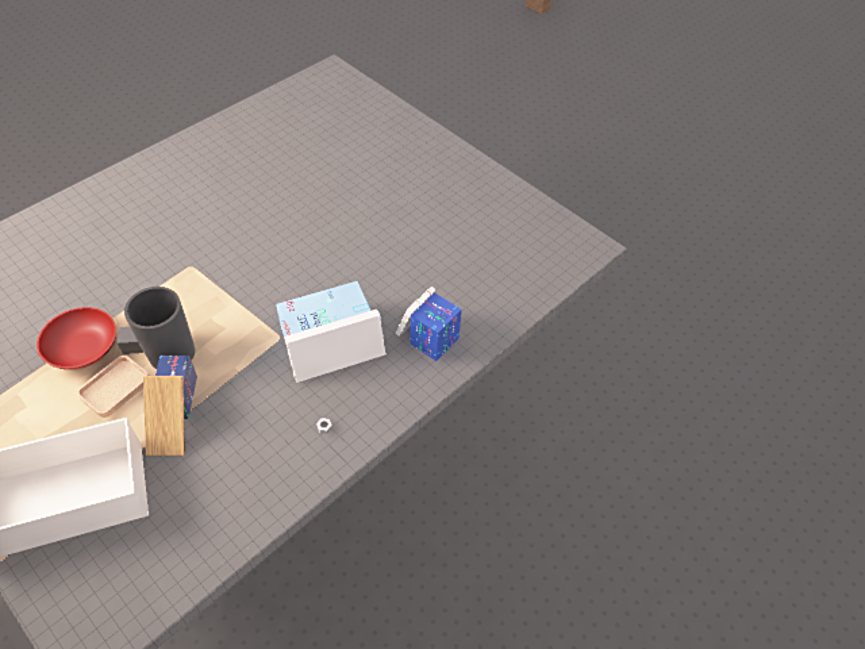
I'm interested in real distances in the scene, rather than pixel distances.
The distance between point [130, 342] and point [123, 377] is 5.5 centimetres.
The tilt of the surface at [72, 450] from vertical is 0 deg.
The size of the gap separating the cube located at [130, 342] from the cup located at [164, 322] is 0.7 centimetres.
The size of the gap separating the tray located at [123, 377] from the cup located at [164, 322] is 1.4 centimetres.
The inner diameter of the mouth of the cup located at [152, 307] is 7.1 centimetres.
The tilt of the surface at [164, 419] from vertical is 46 deg.
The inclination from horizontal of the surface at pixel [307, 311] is 0 deg.
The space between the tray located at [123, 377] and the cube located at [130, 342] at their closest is 1.1 centimetres.
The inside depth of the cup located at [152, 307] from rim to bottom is 11.0 centimetres.
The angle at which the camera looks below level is 52 deg.
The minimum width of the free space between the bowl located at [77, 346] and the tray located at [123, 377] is 1.4 centimetres.
